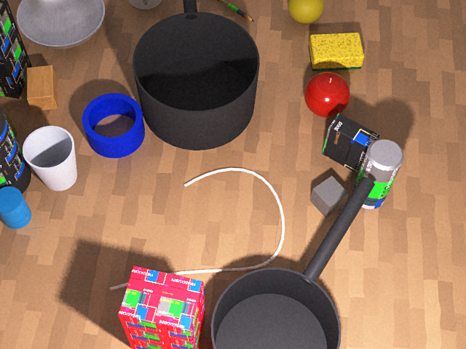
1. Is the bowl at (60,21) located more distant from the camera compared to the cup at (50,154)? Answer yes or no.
yes
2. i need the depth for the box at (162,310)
844mm
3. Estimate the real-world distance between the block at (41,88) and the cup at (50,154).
125mm
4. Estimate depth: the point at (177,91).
1193mm
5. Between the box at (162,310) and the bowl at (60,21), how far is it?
655mm
